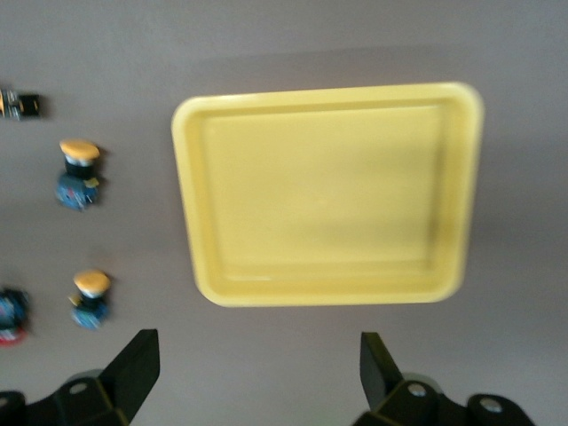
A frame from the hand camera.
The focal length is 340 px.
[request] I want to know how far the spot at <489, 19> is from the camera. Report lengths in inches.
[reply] Approx. 13.8 in.
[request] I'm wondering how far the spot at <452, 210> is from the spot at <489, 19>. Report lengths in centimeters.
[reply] Approx. 20.6 cm.
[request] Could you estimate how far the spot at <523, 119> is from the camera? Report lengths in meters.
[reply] Approx. 0.383 m.
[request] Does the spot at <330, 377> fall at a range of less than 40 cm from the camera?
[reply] No.
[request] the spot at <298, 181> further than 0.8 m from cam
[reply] No.
